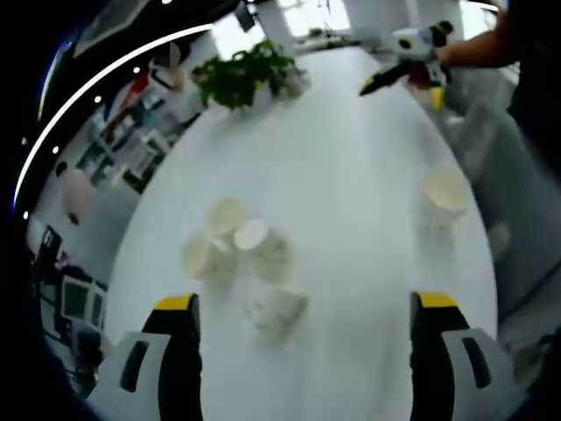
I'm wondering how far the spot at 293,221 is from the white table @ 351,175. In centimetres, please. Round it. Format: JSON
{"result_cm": 14}
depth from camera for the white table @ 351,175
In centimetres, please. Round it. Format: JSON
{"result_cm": 34}
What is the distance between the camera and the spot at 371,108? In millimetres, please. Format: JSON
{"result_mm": 451}
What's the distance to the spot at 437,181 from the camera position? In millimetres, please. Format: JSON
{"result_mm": 178}
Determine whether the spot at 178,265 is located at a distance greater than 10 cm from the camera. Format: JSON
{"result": true}
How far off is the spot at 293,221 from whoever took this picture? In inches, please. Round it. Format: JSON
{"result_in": 13}
